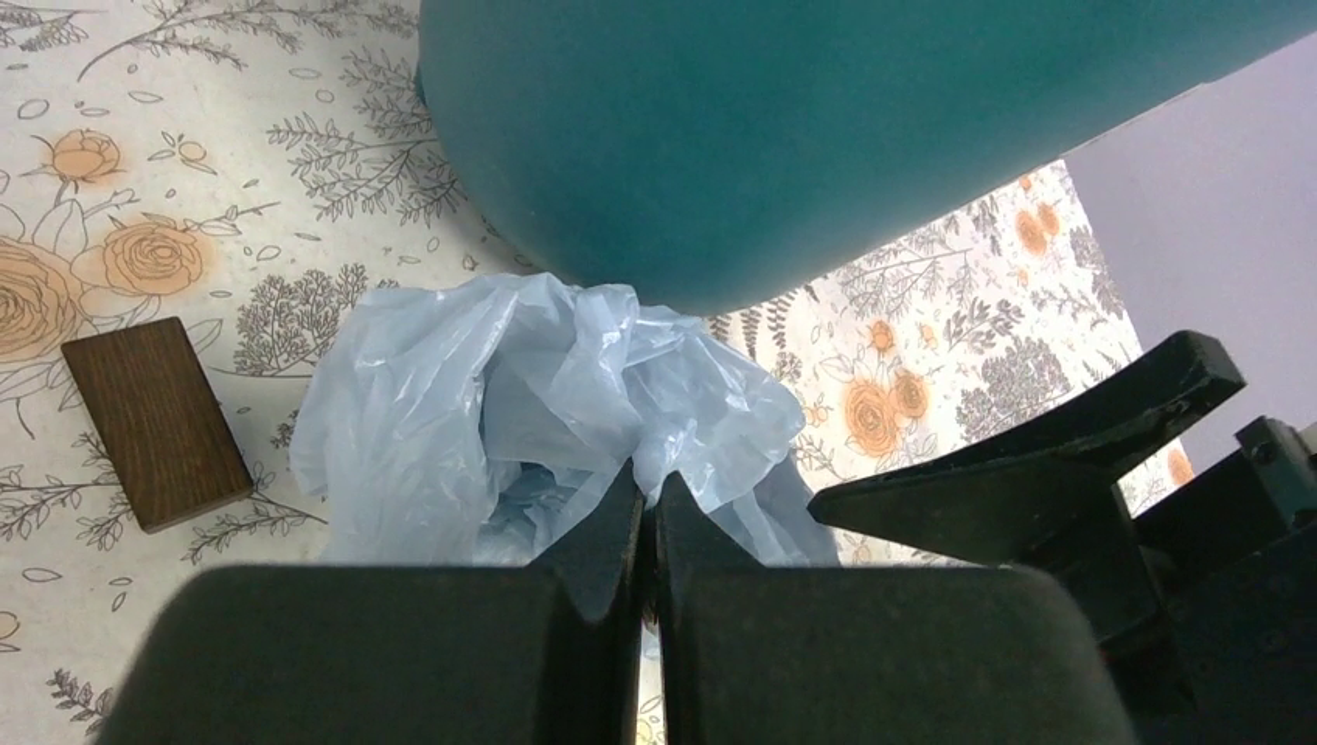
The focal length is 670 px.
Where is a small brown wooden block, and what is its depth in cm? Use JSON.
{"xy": [134, 365], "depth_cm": 19.7}
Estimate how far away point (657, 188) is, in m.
0.198
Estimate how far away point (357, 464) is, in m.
0.158
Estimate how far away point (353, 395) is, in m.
0.160
